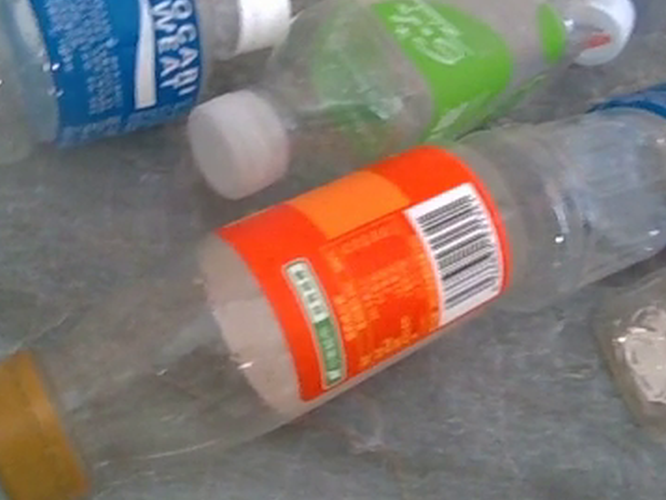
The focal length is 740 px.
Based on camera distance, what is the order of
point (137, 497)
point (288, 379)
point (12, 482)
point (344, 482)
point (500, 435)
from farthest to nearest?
1. point (500, 435)
2. point (344, 482)
3. point (137, 497)
4. point (288, 379)
5. point (12, 482)

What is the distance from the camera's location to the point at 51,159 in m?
0.24

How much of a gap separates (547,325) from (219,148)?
14.3 cm

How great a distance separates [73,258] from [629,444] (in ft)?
0.68

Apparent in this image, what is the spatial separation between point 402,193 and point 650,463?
14.9cm

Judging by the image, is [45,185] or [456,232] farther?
[45,185]

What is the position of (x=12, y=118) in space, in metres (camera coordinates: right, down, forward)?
(-0.088, -0.036, 0.201)

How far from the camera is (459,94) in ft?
0.81

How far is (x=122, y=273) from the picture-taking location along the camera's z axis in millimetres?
235

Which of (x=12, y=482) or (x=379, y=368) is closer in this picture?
(x=12, y=482)

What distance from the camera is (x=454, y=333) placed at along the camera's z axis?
10.49 inches

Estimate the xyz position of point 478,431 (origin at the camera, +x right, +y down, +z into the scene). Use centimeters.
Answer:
(5.0, 6.3, 25.3)

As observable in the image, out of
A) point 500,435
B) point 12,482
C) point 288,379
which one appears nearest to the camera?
point 12,482

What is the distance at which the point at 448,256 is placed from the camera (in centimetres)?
20.6

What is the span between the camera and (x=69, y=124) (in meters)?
0.21

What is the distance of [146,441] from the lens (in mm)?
182

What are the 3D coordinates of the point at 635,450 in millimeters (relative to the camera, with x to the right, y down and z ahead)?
(112, 74, 271)

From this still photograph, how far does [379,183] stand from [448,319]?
1.75 inches

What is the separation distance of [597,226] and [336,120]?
9.0cm

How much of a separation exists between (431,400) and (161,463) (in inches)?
3.85

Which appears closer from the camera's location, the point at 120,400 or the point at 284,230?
the point at 120,400

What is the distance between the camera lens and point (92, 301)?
0.23m

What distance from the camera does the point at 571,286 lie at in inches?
9.39
